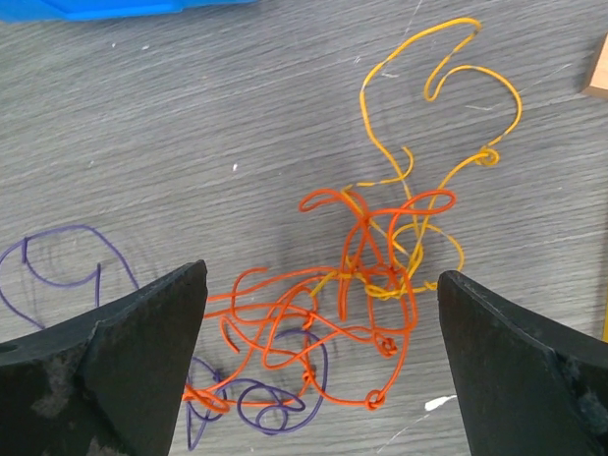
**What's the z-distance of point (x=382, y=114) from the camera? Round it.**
Approx. 22 centimeters.

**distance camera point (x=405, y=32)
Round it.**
Approx. 21 centimeters.

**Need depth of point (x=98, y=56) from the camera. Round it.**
Approx. 26 centimeters.

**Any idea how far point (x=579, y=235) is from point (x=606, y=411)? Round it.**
Approx. 16 centimeters.

